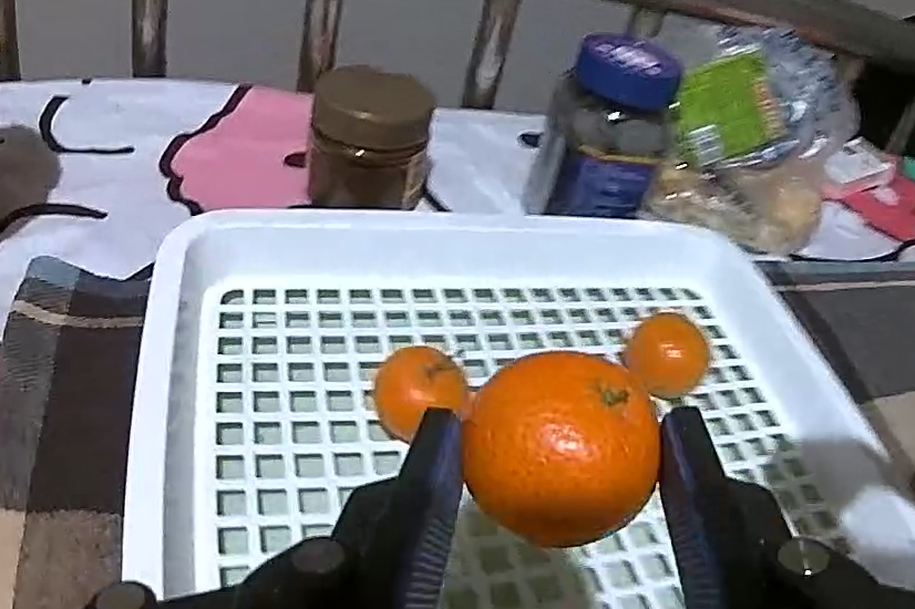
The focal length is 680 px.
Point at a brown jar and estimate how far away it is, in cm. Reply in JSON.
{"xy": [368, 115], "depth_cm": 35.1}
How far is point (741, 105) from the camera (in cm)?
43.0
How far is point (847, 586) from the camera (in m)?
0.071
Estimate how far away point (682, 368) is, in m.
0.307
